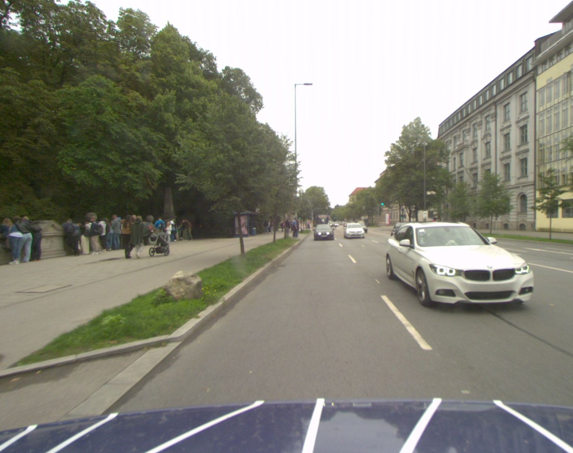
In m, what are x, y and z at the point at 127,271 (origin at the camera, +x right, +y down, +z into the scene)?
(-4.86, 1.42, 11.35)

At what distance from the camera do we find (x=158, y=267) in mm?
12076

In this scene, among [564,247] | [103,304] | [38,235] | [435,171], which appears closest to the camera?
[103,304]

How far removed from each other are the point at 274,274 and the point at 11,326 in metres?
6.85

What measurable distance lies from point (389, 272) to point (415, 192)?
5107 cm

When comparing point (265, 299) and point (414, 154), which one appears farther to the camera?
point (414, 154)

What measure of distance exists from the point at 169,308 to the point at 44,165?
23.3 m

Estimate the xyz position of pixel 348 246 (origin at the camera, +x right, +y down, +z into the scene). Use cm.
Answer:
(409, 125, 2167)

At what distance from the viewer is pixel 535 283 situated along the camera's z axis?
775cm

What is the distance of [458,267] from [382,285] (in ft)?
8.60

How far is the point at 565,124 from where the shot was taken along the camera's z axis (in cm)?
3327

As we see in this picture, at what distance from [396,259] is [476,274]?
6.21 ft

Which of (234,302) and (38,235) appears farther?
(38,235)

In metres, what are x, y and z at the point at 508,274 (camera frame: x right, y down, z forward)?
(6.35, 1.36, 9.23)

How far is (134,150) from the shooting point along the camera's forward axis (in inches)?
921

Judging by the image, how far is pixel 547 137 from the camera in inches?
1421

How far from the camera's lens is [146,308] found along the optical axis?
670cm

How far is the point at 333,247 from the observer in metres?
21.0

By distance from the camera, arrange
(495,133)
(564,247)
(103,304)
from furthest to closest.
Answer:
(495,133) → (564,247) → (103,304)

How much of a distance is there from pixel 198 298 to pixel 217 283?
264 centimetres

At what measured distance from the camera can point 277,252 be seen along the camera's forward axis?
690 inches

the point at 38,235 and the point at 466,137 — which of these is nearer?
the point at 38,235

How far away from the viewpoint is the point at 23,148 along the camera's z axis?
21.7m
